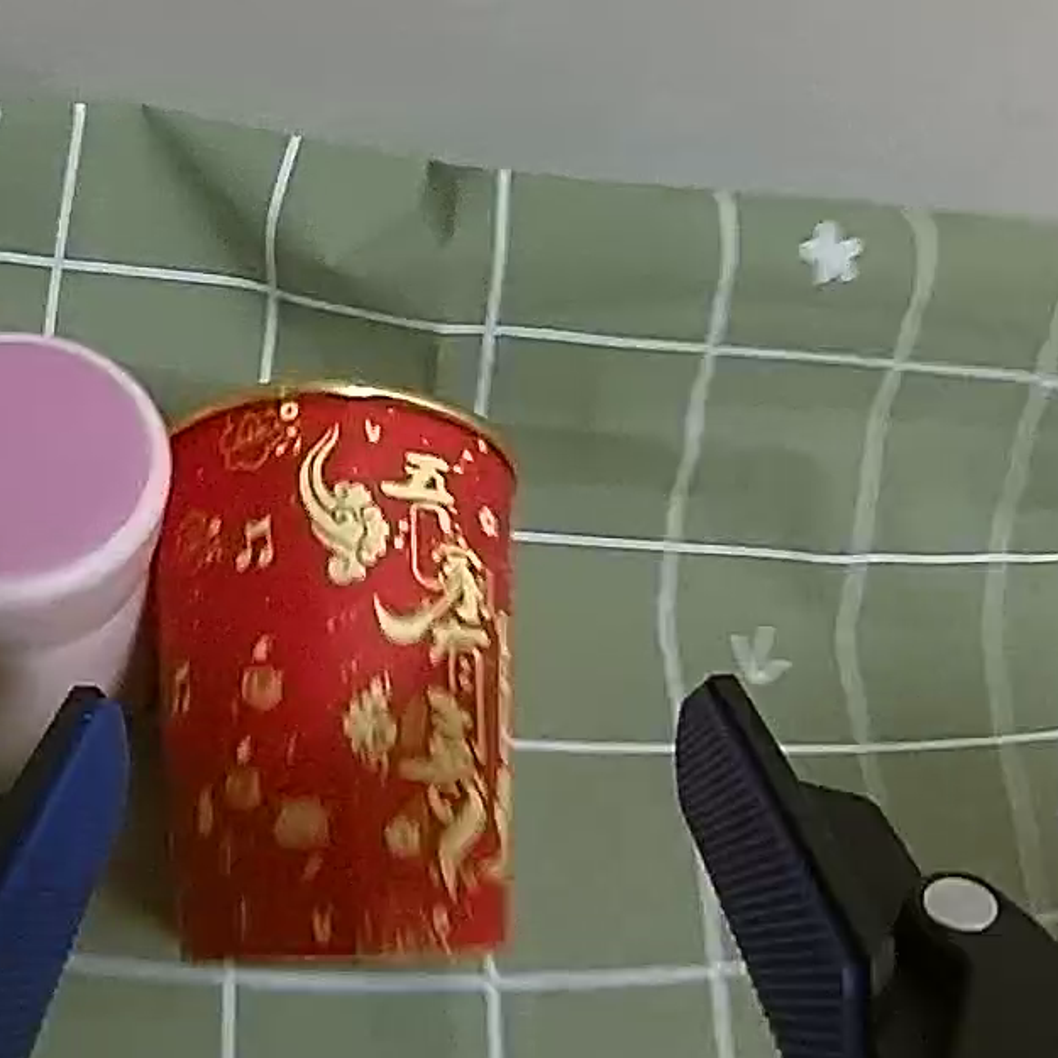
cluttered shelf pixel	Not in view
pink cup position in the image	[7, 523]
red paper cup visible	Yes
